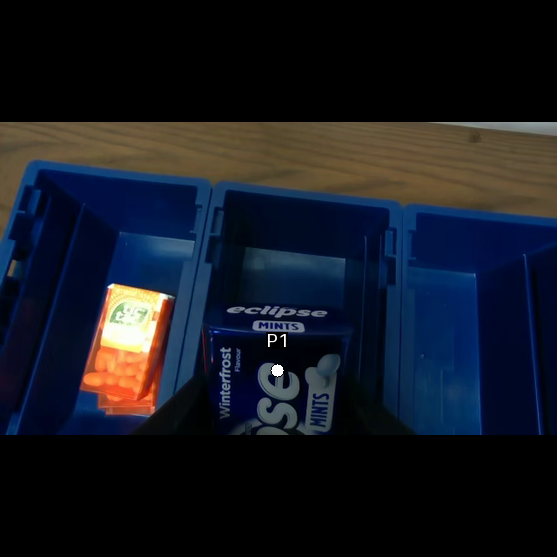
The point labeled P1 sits 33mm from the gripper's fingertips.
